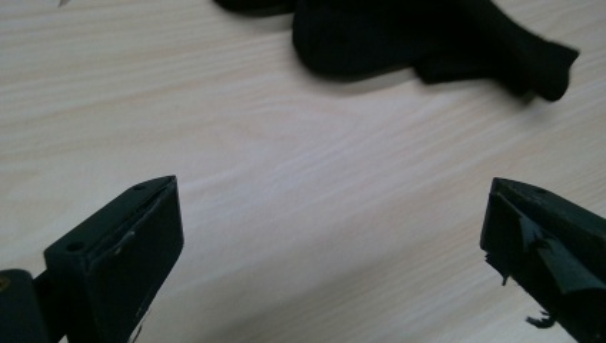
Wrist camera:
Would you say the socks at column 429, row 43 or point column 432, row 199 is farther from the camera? the socks at column 429, row 43
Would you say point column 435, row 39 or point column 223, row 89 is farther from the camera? point column 435, row 39
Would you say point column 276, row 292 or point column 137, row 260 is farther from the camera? point column 276, row 292
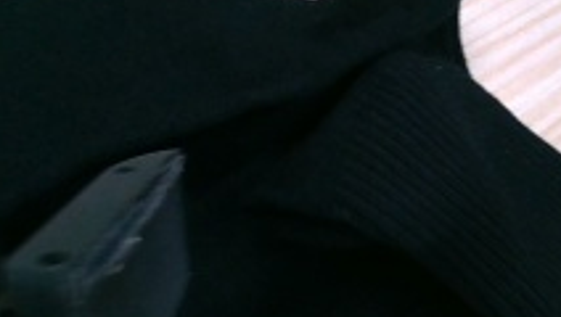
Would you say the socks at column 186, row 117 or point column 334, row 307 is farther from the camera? the socks at column 186, row 117
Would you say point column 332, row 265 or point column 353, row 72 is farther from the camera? point column 353, row 72
